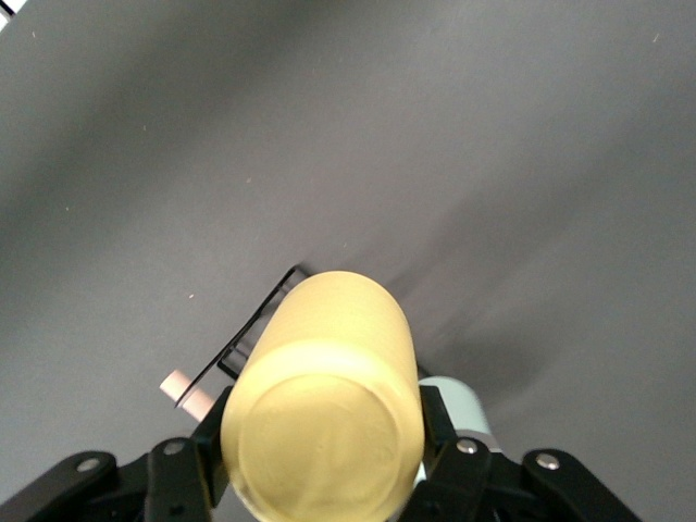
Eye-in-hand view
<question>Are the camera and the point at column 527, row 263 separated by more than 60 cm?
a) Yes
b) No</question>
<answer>b</answer>
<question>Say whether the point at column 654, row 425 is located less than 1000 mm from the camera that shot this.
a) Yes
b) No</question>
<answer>a</answer>
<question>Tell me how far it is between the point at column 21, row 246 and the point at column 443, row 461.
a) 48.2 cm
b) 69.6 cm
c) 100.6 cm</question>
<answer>a</answer>
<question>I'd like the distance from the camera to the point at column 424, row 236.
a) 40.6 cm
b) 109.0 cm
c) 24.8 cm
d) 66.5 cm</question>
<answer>a</answer>
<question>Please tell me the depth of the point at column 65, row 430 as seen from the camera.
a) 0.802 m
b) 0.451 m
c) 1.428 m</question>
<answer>b</answer>
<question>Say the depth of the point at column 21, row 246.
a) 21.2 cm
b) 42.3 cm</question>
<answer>b</answer>
